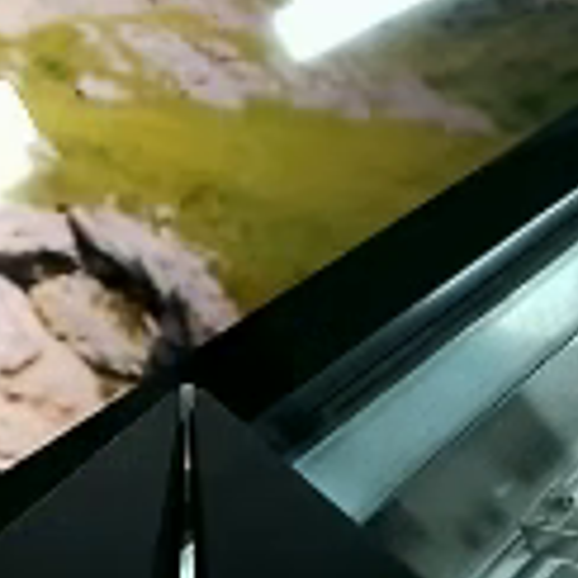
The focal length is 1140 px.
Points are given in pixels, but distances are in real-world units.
The Euclidean distance from the spot at pixel (54,40) to the spot at pixel (49,11) measures 1.4 centimeters.
Out of the spot at pixel (49,11) and the spot at pixel (542,419), the one further from the camera is the spot at pixel (542,419).
As the crow flies, the spot at pixel (87,319) to the spot at pixel (542,419) is 26.7 centimeters.
The distance of the spot at pixel (395,59) from the spot at pixel (419,357) is about 17.3 centimeters.
